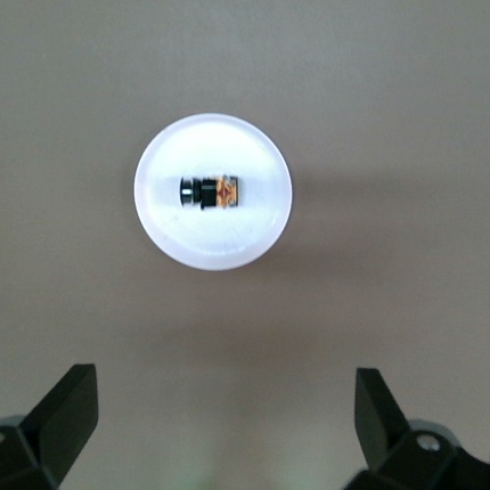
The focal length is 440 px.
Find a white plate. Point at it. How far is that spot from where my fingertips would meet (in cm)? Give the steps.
Where the fingertips would meet: at (230, 378), depth ≈ 16.4 cm
White plate: at (204, 145), depth ≈ 51.8 cm
Ahead = object depth - fingertip depth = 51.8 - 16.4 = 35.4 cm
Right of the fingertips ≈ -5.3 cm
Down from the fingertips ≈ -14.5 cm
Distance = √(ahead² + right² + down²) = √(35.4² + (-5.3)² + (-14.5)²) = 38.6 cm
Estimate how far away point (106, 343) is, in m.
0.579
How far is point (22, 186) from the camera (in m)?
0.533
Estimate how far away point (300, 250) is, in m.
0.547
